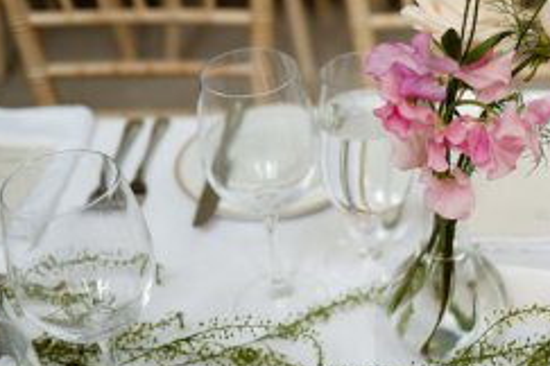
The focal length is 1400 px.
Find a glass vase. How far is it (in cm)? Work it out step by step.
Pixel: (444, 294)
Opposite edges: (424, 355), (456, 222)
Apparent size = √((456 − 424)² + (355 − 222)²) = 137 px
True size ≈ 10.0 cm
Depth = focal length × true size / apparent size = 1400 × 10.0 / 137 = 102.2 cm
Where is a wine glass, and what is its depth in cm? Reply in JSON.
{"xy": [89, 285], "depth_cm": 97.3}
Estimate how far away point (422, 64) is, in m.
0.87
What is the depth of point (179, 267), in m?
1.12
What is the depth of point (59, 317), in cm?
93.0
